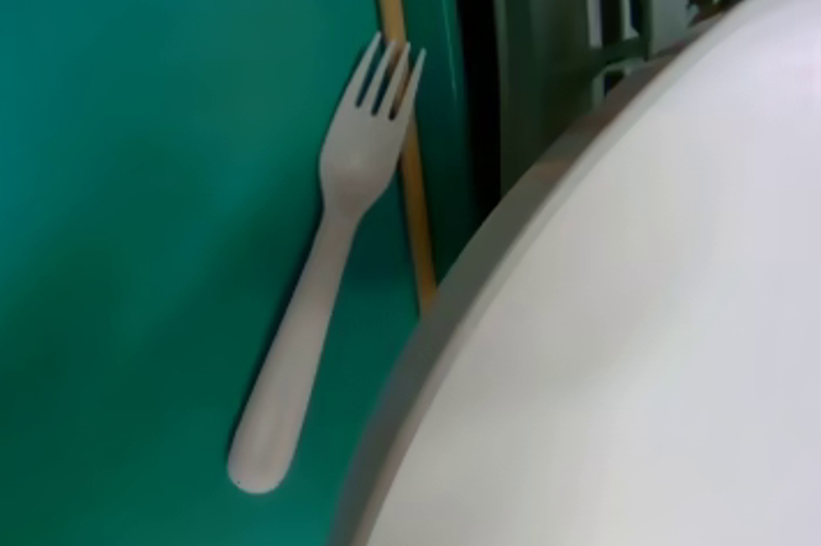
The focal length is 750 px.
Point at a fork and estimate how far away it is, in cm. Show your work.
Location: (370, 120)
Endpoints: (247, 491), (396, 45)
Span in pixels = sqrt((396 - 247)**2 + (491 - 45)**2) = 470 px
Real span ~ 16.1 cm
Depth = focal length * real span / span in pixels = 750 * 16.1 / 470 = 25.7 cm
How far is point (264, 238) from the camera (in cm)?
25.6
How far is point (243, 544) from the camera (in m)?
0.284
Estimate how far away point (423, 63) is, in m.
0.247
